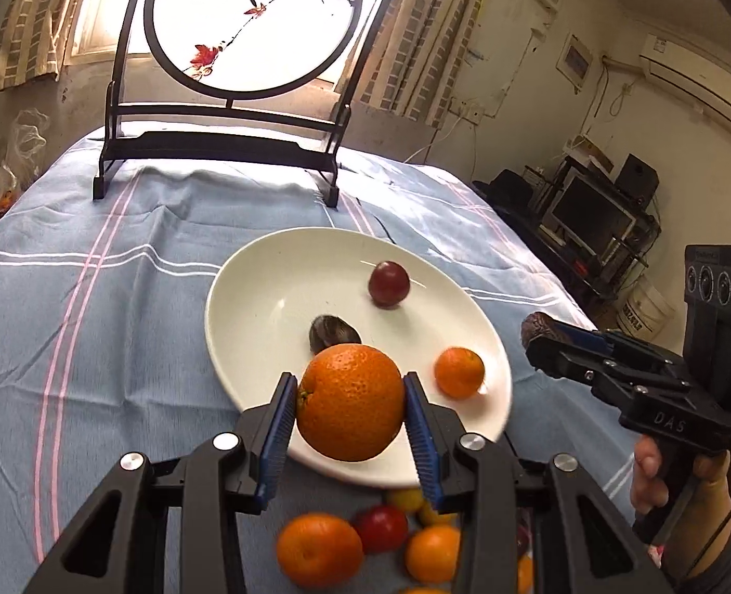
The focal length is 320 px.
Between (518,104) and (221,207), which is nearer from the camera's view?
(221,207)

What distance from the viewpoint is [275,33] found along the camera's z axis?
31.1 centimetres

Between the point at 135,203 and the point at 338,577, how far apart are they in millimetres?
403

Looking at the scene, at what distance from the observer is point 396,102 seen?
3.093 ft

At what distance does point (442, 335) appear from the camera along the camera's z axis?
0.309 meters

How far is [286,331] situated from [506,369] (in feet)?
0.628

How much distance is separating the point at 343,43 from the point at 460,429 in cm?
50.2

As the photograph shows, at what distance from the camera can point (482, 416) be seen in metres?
0.230

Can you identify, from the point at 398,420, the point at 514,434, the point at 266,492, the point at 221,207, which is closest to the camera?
the point at 266,492

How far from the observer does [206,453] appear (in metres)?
0.067

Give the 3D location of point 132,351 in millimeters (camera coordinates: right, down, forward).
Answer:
(-156, 36, 171)

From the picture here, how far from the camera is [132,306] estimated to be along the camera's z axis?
0.628 ft

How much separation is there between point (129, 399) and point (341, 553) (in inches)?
5.81

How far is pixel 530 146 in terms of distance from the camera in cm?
136.3

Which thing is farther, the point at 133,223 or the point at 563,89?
the point at 563,89

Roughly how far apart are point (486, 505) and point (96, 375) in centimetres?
22.8

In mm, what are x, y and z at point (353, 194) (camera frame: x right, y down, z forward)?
(-19, -173, 523)

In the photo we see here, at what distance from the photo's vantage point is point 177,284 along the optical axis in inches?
9.49

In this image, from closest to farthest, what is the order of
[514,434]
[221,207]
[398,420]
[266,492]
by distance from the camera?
[266,492] → [398,420] → [514,434] → [221,207]

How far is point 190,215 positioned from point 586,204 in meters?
1.677

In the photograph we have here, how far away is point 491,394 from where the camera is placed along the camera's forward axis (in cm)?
24.6

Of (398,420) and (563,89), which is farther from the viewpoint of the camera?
(563,89)

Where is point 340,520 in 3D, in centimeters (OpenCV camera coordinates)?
(-1.1, 11.3, 13.3)
